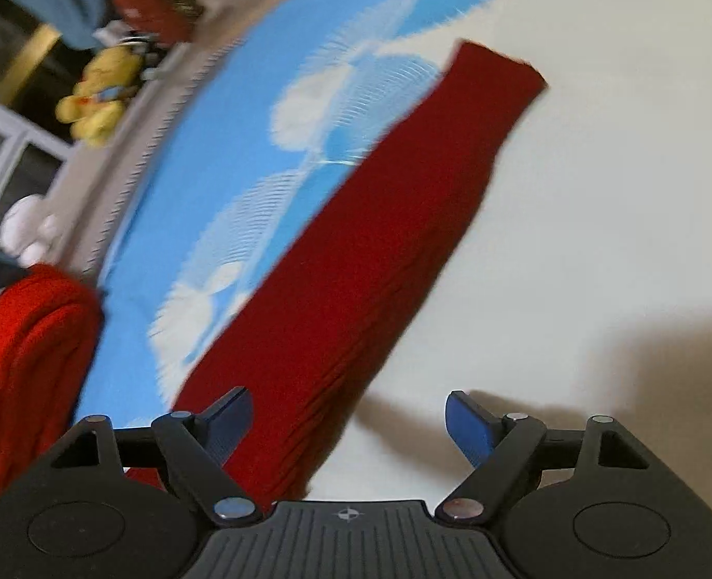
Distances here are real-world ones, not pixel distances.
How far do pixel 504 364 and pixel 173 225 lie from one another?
1.711 ft

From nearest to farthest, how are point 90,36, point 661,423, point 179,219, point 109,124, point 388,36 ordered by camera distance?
point 661,423 < point 388,36 < point 179,219 < point 109,124 < point 90,36

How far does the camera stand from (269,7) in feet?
2.547

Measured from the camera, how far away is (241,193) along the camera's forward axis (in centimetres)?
40.2

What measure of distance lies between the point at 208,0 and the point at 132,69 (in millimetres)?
363

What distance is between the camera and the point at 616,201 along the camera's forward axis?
14.2 cm

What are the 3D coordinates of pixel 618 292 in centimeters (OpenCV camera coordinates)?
(10.5, 0.0, 13.0)

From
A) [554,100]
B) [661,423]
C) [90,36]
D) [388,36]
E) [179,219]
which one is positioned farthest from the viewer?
[90,36]

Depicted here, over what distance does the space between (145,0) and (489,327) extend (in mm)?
1456

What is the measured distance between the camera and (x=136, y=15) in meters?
0.959

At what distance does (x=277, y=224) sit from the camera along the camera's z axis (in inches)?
12.62

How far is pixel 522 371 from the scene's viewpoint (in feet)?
0.481

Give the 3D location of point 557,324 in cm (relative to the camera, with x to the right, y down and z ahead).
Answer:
(8.3, 1.4, 14.4)

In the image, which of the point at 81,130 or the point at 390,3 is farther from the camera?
the point at 81,130

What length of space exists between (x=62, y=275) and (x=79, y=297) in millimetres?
70

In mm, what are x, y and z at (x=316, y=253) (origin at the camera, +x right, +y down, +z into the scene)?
(-24, -22, 234)

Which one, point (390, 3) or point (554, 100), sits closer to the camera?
point (554, 100)

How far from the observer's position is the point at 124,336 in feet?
1.702

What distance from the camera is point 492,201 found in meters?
0.187

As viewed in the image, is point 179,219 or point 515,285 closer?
point 515,285

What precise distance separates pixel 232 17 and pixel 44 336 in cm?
116.1

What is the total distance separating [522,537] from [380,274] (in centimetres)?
15.8

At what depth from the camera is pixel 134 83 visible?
3.370 feet
